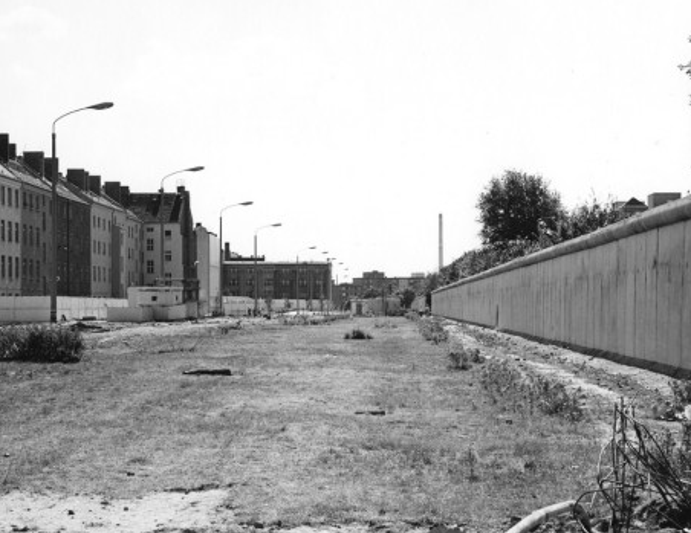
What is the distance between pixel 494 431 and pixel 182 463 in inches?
139

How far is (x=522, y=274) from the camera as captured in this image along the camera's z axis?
37.8m

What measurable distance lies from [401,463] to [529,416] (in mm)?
3782

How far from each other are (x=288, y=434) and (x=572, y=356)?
15.4 meters

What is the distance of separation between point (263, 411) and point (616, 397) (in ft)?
17.0

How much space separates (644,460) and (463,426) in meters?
6.72

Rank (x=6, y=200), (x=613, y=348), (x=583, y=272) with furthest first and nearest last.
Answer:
(x=6, y=200)
(x=583, y=272)
(x=613, y=348)

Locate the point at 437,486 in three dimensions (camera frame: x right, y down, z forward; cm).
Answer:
(70, 166, 701)

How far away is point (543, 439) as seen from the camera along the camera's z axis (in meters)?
9.40

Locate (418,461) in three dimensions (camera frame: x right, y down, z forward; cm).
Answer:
(63, 170, 811)

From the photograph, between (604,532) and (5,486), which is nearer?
(604,532)

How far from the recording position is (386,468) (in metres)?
7.88

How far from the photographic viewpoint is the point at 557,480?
7.03 m

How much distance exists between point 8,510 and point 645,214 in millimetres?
14040

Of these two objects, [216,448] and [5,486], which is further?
[216,448]

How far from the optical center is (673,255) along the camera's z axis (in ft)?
52.3

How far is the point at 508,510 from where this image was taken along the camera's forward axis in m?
6.06

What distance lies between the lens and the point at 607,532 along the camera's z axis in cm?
497

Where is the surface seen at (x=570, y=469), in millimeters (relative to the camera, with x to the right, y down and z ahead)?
(1834, 1655, 7508)

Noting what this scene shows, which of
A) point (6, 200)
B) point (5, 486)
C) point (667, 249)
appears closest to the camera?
point (5, 486)

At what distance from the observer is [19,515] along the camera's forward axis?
6.32m

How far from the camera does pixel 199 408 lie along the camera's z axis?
12469 mm

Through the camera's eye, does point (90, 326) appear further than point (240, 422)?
Yes
